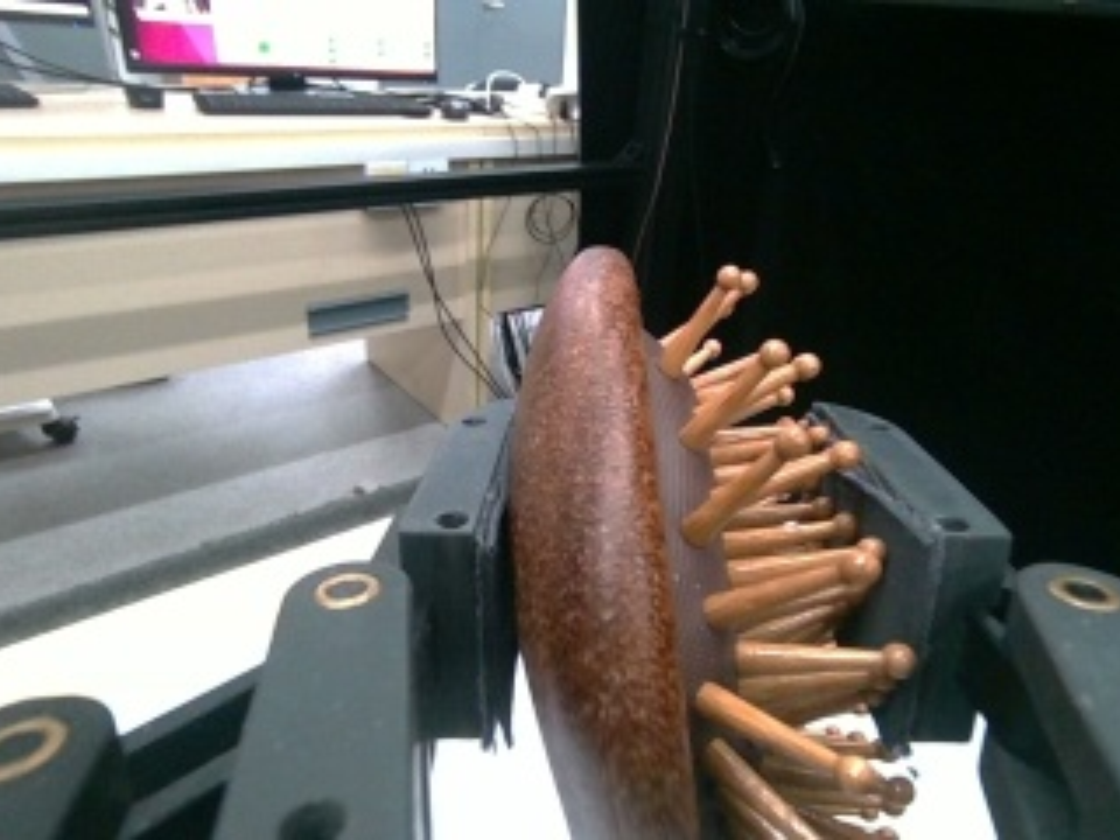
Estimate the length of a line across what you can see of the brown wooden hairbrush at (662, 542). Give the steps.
True size ~ 4.1 cm
Edges: (512, 542), (873, 542)
Size in the image = 873 - 512 = 361 px
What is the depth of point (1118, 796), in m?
0.051
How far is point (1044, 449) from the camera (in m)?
1.164
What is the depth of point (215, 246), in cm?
130.3
